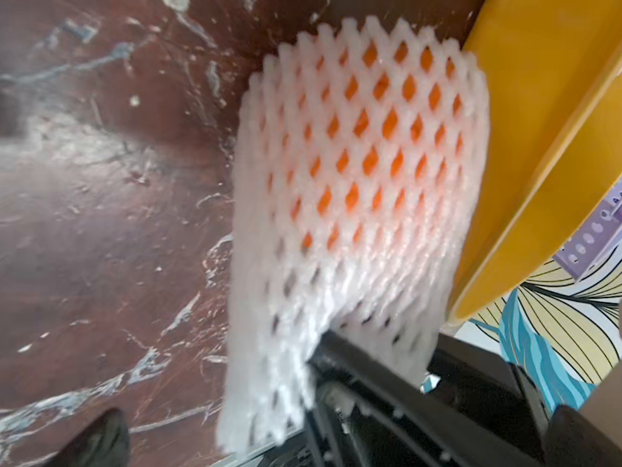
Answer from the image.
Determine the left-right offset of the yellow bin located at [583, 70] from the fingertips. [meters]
Right 0.086 m.
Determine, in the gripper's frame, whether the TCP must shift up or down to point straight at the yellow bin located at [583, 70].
Up.
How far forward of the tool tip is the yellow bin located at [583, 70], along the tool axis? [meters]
0.086 m.
